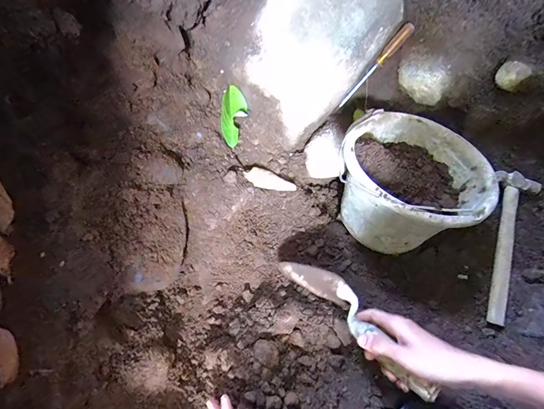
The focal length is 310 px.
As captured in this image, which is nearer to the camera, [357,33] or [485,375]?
[485,375]

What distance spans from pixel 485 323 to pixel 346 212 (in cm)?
28.4

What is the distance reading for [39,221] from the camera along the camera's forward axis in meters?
0.379

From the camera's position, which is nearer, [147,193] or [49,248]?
[49,248]

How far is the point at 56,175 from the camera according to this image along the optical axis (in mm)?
408

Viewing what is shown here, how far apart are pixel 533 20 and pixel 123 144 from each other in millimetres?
687

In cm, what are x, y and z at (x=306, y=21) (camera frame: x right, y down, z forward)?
(6.0, -31.5, 53.7)

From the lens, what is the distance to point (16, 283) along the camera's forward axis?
0.346 metres

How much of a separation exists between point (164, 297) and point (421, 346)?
385 mm

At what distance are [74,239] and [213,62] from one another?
0.431 metres

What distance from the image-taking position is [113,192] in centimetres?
45.2

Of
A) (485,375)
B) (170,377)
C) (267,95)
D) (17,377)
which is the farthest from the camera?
(267,95)

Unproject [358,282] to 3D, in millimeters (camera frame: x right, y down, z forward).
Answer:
(156, 140, 561)

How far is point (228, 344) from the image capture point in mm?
478

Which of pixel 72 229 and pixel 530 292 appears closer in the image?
pixel 72 229

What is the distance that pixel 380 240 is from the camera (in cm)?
54.6

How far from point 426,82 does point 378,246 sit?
30.8cm

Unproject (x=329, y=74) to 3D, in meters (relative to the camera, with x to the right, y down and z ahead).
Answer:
(0.105, -0.236, 0.563)

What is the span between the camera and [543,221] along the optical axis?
20.73 inches

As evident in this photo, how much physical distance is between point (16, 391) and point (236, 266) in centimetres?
32.0

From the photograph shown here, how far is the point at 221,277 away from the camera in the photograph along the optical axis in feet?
1.814

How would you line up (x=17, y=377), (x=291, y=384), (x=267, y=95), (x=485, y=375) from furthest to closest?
1. (x=267, y=95)
2. (x=291, y=384)
3. (x=485, y=375)
4. (x=17, y=377)

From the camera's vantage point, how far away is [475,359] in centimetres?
36.2
